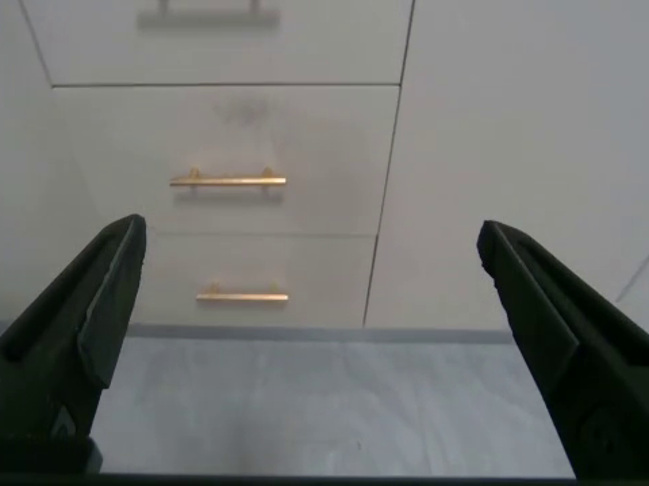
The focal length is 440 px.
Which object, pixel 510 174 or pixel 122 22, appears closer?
pixel 122 22

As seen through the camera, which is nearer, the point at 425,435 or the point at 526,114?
the point at 526,114

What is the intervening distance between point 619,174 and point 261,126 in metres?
0.467

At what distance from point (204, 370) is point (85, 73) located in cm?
57.2

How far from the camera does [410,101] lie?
508mm

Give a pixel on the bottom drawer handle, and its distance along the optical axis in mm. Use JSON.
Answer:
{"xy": [242, 294], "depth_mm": 730}

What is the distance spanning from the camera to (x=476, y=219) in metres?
0.644

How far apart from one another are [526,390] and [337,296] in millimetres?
394

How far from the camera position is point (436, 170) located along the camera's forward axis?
578 millimetres

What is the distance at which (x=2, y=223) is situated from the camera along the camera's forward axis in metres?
0.614

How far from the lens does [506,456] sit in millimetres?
739

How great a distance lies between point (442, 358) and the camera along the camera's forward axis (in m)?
0.863

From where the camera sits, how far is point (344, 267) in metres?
0.695

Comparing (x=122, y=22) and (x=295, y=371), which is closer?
(x=122, y=22)

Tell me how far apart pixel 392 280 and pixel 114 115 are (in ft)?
1.551

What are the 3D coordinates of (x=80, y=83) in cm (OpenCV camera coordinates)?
(-27.2, -17.9, 46.3)

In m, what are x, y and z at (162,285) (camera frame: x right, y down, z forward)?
(-0.271, 0.072, 0.713)

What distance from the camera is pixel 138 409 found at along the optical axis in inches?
30.27
